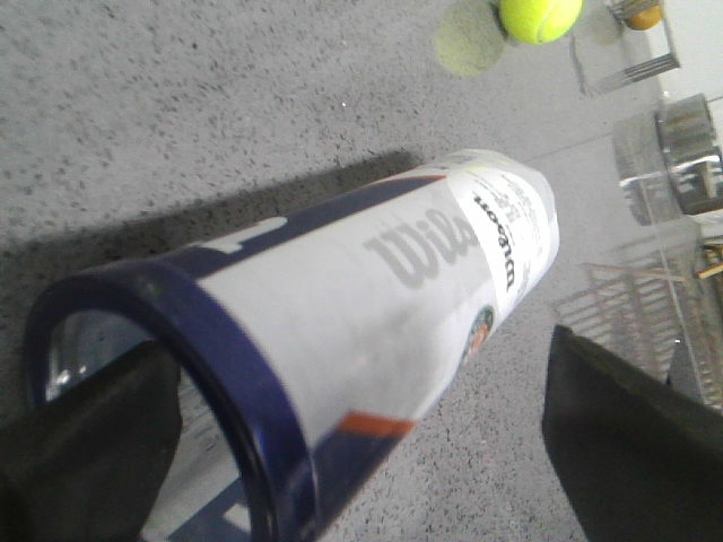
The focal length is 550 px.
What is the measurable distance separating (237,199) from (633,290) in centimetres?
56.4

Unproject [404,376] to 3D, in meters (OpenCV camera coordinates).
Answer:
(0.010, 0.031, 0.130)

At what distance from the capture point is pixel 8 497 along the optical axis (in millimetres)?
60

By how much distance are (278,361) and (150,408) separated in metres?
0.023

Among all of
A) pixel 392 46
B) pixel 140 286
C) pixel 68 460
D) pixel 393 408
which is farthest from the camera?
pixel 392 46

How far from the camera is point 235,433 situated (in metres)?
0.091

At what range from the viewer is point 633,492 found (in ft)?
0.258

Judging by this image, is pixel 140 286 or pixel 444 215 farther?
pixel 444 215

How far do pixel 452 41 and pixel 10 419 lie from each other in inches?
13.64

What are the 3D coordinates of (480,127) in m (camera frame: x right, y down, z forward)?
(0.084, -0.085, 0.395)

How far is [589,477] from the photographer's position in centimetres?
8.9

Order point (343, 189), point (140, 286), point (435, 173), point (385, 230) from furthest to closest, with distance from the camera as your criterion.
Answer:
1. point (343, 189)
2. point (435, 173)
3. point (385, 230)
4. point (140, 286)

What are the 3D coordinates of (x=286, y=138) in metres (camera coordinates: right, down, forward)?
(-0.032, -0.045, 0.231)

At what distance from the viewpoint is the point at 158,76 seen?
0.188 meters

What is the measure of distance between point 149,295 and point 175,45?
5.13 inches

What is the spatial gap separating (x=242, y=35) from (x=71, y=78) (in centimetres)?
7.9

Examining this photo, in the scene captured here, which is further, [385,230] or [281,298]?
[385,230]

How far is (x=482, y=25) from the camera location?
443 mm

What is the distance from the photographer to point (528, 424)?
0.349 meters

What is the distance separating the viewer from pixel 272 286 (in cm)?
11.1

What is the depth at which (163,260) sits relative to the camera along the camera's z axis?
0.109 meters

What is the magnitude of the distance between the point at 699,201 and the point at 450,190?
3.474ft

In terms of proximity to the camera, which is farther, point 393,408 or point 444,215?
point 444,215
